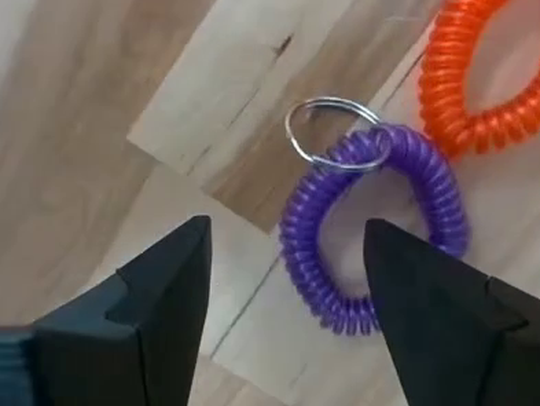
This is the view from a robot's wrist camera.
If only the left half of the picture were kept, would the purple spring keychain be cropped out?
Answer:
yes
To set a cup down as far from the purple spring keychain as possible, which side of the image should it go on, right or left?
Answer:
left
